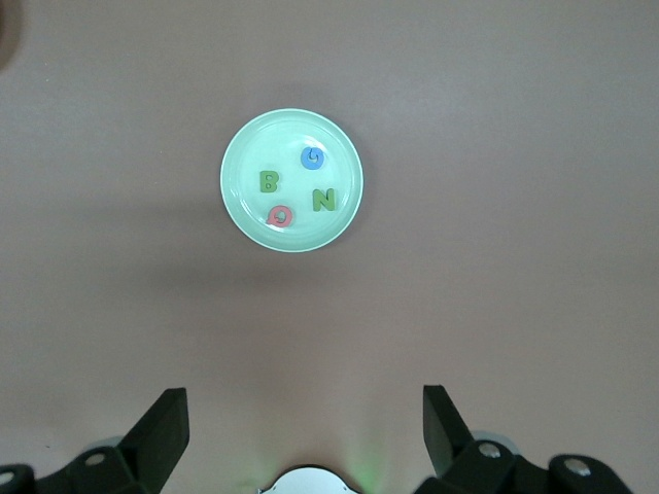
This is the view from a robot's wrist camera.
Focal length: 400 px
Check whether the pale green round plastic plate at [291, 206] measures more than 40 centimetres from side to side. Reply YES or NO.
NO.

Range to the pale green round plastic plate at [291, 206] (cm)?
58.4 centimetres.

